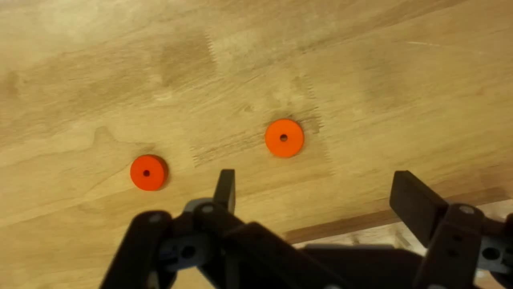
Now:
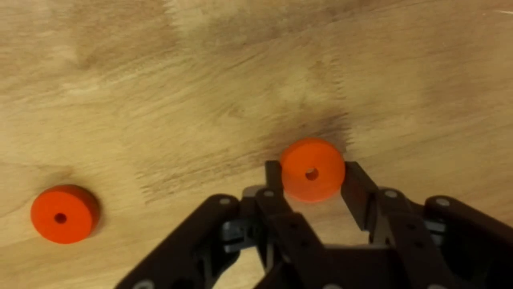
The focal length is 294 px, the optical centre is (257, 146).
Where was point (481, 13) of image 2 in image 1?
[394, 43]
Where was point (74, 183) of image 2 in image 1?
[155, 153]
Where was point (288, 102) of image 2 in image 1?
[280, 101]
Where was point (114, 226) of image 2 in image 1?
[175, 182]
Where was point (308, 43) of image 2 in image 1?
[290, 67]
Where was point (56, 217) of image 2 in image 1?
[144, 172]
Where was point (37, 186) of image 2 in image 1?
[134, 155]
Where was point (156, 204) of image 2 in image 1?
[201, 167]
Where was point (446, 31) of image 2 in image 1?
[374, 55]
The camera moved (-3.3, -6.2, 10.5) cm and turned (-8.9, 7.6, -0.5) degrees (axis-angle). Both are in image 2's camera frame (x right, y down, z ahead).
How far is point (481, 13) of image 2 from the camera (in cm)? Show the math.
Same point in image 1: (394, 43)
Lens distortion: small
Without the rotation = (394, 43) rotated by (8.9, -7.6, 0.5) degrees = (358, -3)
Disparity in x = 358 - 481 = -123 px
Pixels from centre = 358 - 257 = 101 px
Depth = (focal length * move right - pixels from centre * move ahead) / disparity = (294 * (-3.3) - 101 * 10.5) / (-123) = (-970.2 - 1060.5) / (-123) = -2030.7 / (-123) = 16.5 cm
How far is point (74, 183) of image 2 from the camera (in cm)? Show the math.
Same point in image 1: (155, 153)
Lens distortion: small
Without the rotation = (155, 153) rotated by (8.9, -7.6, 0.5) degrees = (108, 105)
Disparity in y = 105 - 183 = -78 px
Pixels from centre = 105 - 146 = -41 px
Depth = (focal length * move down - pixels from centre * move ahead) / disparity = (294 * (-6.2) - (-41) * 10.5) / (-78) = (-1822.8 - (-430.5)) / (-78) = -1392.3 / (-78) = 17.8 cm
